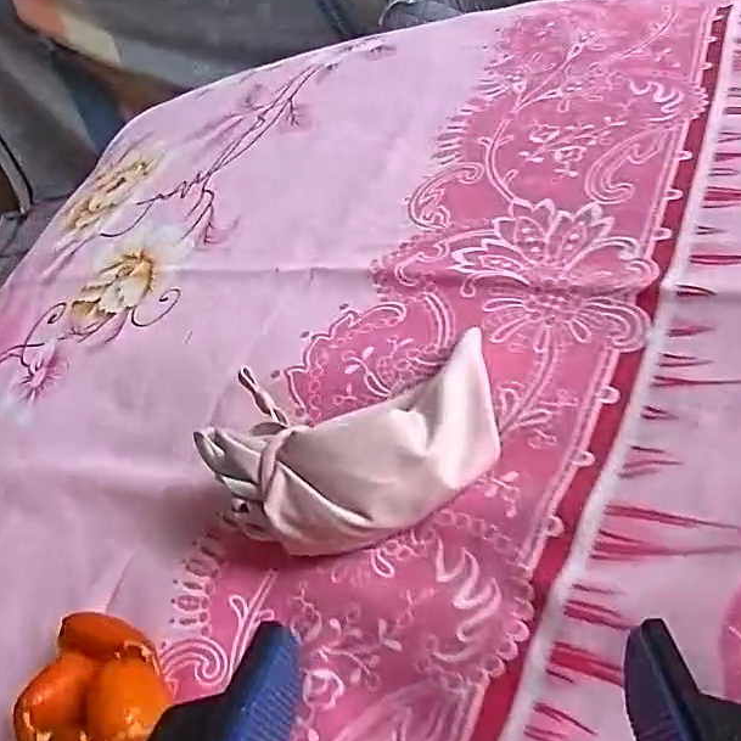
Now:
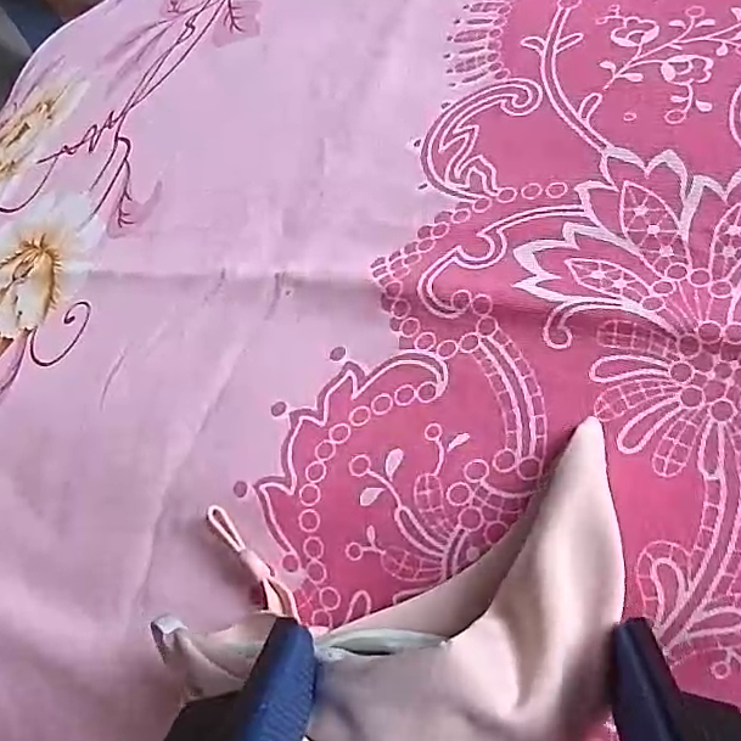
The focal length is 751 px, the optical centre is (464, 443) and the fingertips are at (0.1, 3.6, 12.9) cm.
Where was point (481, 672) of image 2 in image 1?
[406, 427]
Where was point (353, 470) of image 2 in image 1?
[343, 358]
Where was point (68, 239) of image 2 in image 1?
[164, 252]
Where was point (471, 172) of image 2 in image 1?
[435, 214]
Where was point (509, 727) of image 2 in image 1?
[421, 458]
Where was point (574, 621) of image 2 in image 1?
[459, 415]
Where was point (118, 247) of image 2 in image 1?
[203, 256]
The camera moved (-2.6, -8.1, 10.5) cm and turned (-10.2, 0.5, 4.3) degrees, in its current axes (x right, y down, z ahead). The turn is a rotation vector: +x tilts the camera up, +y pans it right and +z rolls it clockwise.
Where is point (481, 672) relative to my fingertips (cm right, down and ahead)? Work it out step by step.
In image 1: (406, 427)
Lens distortion: small
Corrected for the turn = (406, 427) rotated by (10.2, -0.5, -4.3) degrees = (392, 296)
Disparity in y = 296 - 672 = -376 px
Pixels from centre = 296 - 443 = -147 px
Depth = (focal length × move down - pixels from centre × move ahead) / disparity = (751 × (-8.1) - (-147) × 10.5) / (-376) = (-6083.1 - (-1543.5)) / (-376) = -4539.6 / (-376) = 12.1 cm
Right of the camera = (x - centre x) × depth / focal length = (481 - 464) × 12.1 / 751 = 0.3 cm
Down from the camera = (y - centre y) × depth / focal length = (672 - 443) × 12.1 / 751 = 3.7 cm
Offset = (right, down, depth) - fingertips = (0.3, 3.7, 12.1) - (0.1, 3.6, 12.9) = (0.2, 0.1, -0.8) cm
If I closed now, would that point be between the fingertips? yes
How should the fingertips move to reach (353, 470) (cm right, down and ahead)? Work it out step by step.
In image 1: (343, 358)
Lens distortion: small
Corrected for the turn = (343, 358) rotated by (10.2, -0.5, -4.3) degrees = (320, 228)
Disparity in y = 228 - 470 = -242 px
Pixels from centre = 228 - 443 = -215 px
Depth = (focal length × move down - pixels from centre × move ahead) / disparity = (751 × (-8.1) - (-215) × 10.5) / (-242) = (-6083.1 - (-2257.5)) / (-242) = -3825.6 / (-242) = 15.8 cm
Right of the camera = (x - centre x) × depth / focal length = (353 - 464) × 15.8 / 751 = -2.3 cm
Down from the camera = (y - centre y) × depth / focal length = (470 - 443) × 15.8 / 751 = 0.6 cm
Offset = (right, down, depth) - fingertips = (-2.3, 0.6, 15.8) - (0.1, 3.6, 12.9) = (-2.4, -3.0, 2.9) cm
If I closed now, would that point be between the fingertips? no
